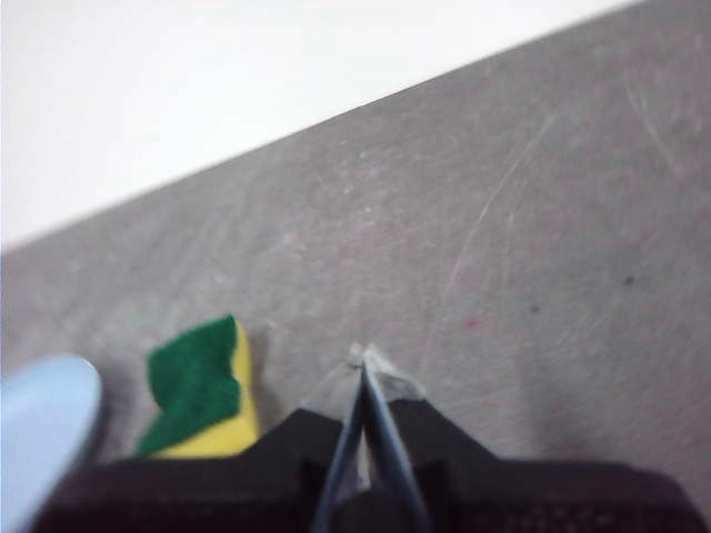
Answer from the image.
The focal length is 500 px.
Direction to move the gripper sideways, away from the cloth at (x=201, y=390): right.
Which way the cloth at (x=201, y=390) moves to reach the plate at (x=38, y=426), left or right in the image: left.
